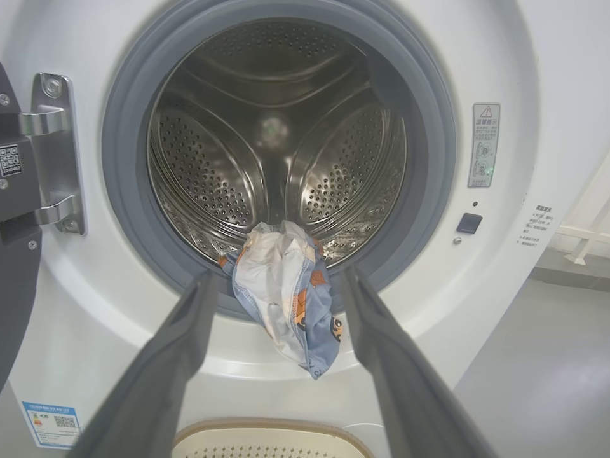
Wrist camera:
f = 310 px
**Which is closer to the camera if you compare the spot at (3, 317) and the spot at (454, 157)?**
The spot at (3, 317).

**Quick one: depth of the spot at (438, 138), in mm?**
279 millimeters.

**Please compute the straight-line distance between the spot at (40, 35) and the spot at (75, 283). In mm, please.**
213 millimeters.

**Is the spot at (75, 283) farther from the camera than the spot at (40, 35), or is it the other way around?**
The spot at (75, 283).

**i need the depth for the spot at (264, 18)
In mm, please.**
215 millimeters.

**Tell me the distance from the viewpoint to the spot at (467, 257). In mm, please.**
346 millimeters.

